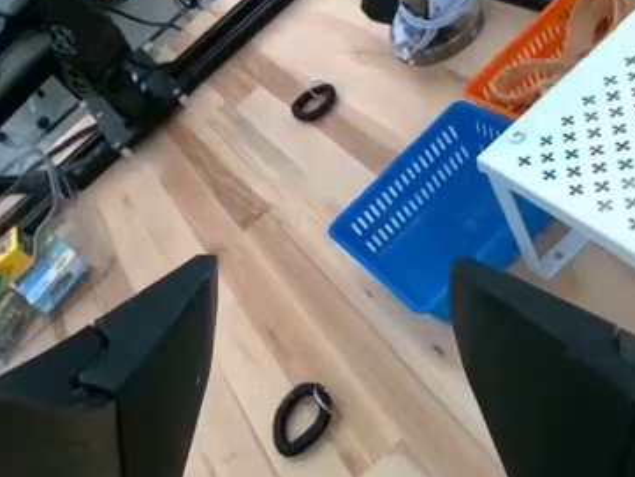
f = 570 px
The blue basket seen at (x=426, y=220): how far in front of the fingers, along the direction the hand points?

339 mm

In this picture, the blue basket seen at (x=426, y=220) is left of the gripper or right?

right

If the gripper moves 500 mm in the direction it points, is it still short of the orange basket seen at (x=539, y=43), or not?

no

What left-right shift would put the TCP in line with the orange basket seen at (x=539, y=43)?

206 mm right

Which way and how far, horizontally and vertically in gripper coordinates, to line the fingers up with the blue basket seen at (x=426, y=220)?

111 mm right and 143 mm down

